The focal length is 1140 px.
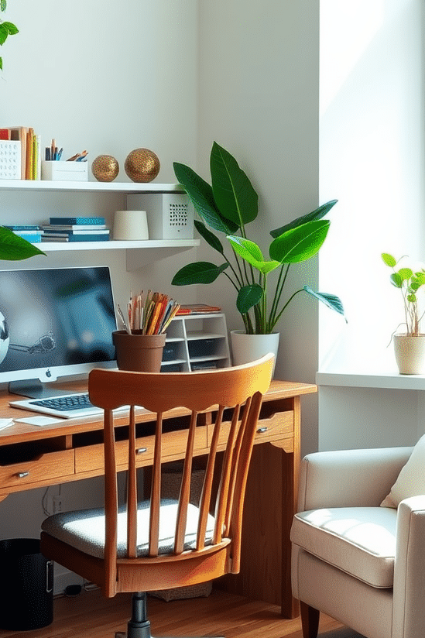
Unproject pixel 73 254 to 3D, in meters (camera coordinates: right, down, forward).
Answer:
(-0.48, -0.22, 3.97)

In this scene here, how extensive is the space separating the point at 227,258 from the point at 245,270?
0.12 meters

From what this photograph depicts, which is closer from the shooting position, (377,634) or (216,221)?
(377,634)

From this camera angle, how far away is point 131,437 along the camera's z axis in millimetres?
2761

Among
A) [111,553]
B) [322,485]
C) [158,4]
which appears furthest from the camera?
[158,4]

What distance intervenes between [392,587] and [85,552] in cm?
84

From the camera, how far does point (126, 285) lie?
4143mm

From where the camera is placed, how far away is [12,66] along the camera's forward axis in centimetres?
372

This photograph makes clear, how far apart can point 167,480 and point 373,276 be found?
3.48ft

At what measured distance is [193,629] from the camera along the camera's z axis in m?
3.71

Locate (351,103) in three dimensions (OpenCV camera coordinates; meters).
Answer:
(0.50, -0.78, 4.10)

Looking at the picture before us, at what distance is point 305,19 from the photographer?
4.00 metres

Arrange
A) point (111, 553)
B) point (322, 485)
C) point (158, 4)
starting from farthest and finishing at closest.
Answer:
point (158, 4) → point (322, 485) → point (111, 553)

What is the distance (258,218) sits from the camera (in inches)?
165

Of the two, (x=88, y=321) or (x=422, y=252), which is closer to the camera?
(x=88, y=321)

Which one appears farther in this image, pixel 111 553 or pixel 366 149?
pixel 366 149

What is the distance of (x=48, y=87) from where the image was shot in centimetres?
383

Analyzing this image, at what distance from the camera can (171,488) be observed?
13.2ft

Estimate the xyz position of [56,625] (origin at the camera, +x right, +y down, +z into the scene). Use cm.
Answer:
(-50, 99, 373)

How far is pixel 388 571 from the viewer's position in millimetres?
3122

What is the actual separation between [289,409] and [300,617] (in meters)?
0.68

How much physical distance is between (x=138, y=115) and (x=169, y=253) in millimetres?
516

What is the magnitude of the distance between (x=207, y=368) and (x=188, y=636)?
0.95 meters
